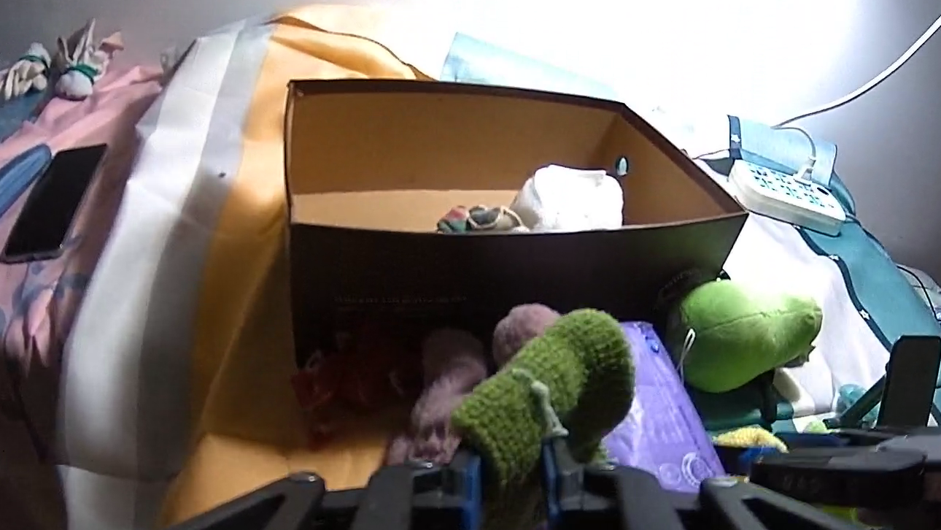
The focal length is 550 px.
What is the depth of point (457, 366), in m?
0.299
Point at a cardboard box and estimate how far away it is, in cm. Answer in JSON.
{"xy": [380, 157], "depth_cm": 46.1}
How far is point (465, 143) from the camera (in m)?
0.485
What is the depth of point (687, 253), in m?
0.374
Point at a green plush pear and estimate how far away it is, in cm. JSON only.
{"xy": [748, 331], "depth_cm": 35.6}
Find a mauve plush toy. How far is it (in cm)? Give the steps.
Location: (526, 321)
Edge pixels: (492, 351), (544, 305)
Apparent size = sqrt((544 - 492)**2 + (351 - 305)**2) = 69 px
Actual size ~ 3.5 cm
Distance from the camera = focal length * actual size / apparent size = 550 * 3.5 / 69 = 27.9 cm
